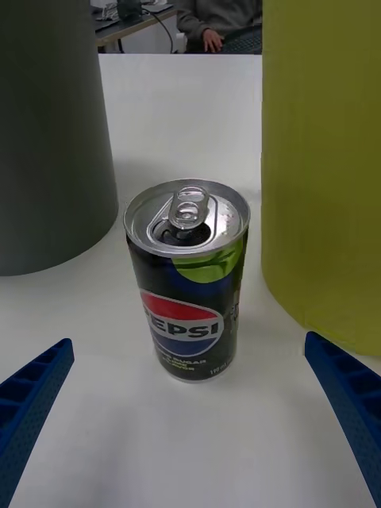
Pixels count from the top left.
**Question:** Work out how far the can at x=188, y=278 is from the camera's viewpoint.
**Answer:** 0.119 meters

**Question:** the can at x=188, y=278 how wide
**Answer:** 0.045 meters

